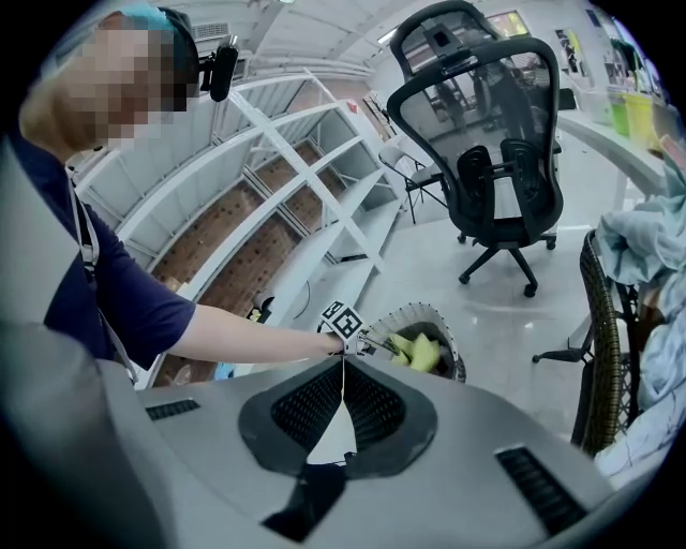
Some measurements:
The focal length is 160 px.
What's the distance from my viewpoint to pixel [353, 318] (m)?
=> 0.344 m.
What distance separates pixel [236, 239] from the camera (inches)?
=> 26.9 in.
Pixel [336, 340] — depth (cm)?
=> 33.3 cm.
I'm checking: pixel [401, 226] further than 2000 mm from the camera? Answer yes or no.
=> No.
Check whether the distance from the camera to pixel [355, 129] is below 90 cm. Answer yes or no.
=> No.
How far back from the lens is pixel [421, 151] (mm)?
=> 2772 mm.
